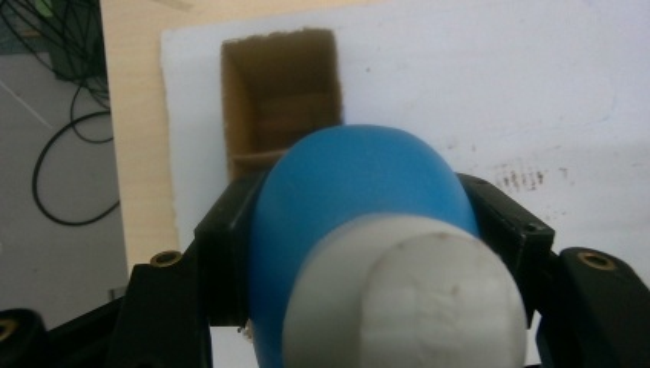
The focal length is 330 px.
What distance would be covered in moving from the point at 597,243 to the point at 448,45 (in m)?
0.324

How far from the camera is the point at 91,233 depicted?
114.4 centimetres

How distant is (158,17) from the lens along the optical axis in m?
0.464

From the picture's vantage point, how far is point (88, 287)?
44.73 inches

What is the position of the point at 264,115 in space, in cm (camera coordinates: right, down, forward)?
(-8.0, -9.0, 43.7)

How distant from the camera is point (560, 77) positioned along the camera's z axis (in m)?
0.441

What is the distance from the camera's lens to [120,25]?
0.467m

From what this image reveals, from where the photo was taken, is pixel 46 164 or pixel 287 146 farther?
pixel 46 164

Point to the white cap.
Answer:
(407, 295)

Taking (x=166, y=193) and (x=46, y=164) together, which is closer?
(x=166, y=193)

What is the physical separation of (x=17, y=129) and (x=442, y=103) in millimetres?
1437

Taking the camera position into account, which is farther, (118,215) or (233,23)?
(118,215)

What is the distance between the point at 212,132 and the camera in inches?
17.67

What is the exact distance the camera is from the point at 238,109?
323 millimetres

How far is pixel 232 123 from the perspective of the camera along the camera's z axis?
0.962 ft

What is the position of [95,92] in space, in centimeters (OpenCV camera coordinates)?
(-81.0, -32.3, 116.5)

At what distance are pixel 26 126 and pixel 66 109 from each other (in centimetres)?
15.4

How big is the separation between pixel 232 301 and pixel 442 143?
1.344ft
